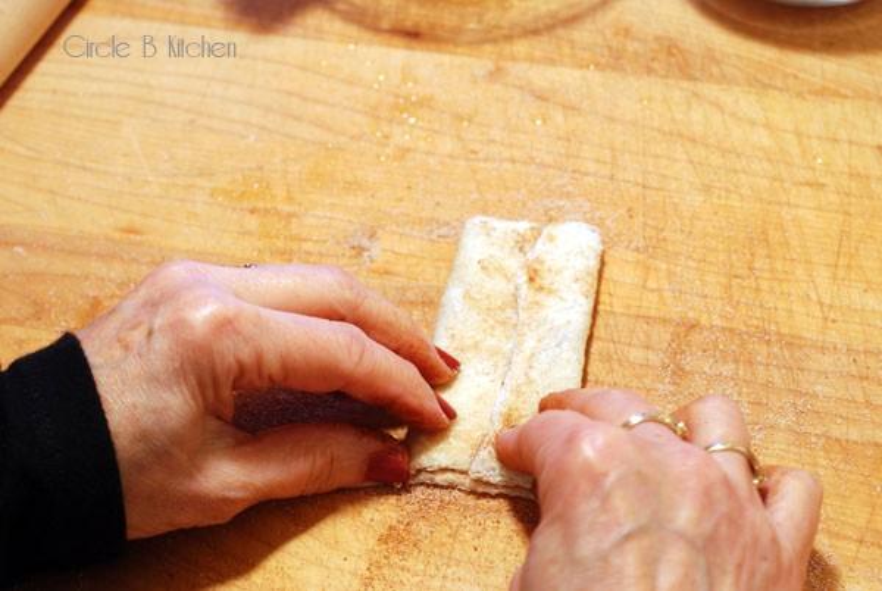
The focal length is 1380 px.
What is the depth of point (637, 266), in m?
0.543
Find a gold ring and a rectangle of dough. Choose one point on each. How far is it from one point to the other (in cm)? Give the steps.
Gold ring: pixel (659, 421), depth ≈ 45.1 cm
Rectangle of dough: pixel (509, 341), depth ≈ 51.2 cm
Gap in the image plane ≈ 5.2 cm
Depth gap = 51.2 - 45.1 = 6.1 cm
Straight-line distance = sqrt(gap in the image plane^2 + depth gap^2) = sqrt(5.2^2 + 6.1^2) = 8.0 cm
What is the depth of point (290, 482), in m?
0.476
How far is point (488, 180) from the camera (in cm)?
57.3
